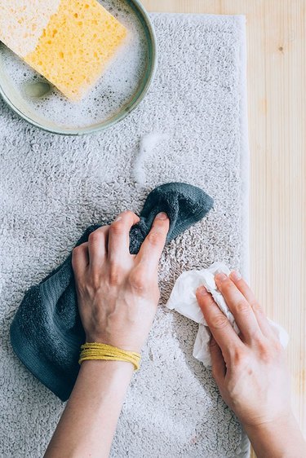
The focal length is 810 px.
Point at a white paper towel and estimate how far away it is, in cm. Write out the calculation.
Location: (194, 311)
Edges: (176, 280), (284, 347)
Apparent span = √((284 − 176)² + (347 − 280)²) = 127 px
Real span ≈ 14.0 cm
Depth = focal length × real span ÷ apparent span = 810 × 14.0 ÷ 127 = 89.3 cm
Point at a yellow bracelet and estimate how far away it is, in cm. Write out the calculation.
Location: (108, 354)
Edges: (82, 350), (139, 358)
Apparent span = √((139 − 82)² + (358 − 350)²) = 58 px
Real span ≈ 6.2 cm
Depth = focal length × real span ÷ apparent span = 810 × 6.2 ÷ 58 = 86.6 cm
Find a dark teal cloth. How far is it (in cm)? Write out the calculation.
Location: (58, 298)
Edges: (24, 363), (187, 184)
Apparent span = √((187 − 24)² + (363 − 184)²) = 242 px
Real span ≈ 26.1 cm
Depth = focal length × real span ÷ apparent span = 810 × 26.1 ÷ 242 = 87.4 cm
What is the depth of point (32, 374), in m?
0.888
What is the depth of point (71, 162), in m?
0.908
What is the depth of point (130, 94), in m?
0.865
